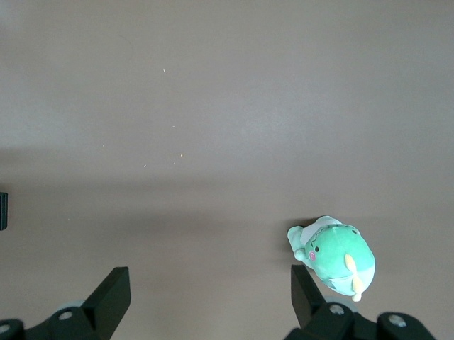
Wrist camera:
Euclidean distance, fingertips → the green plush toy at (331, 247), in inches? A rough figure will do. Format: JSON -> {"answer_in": 13}
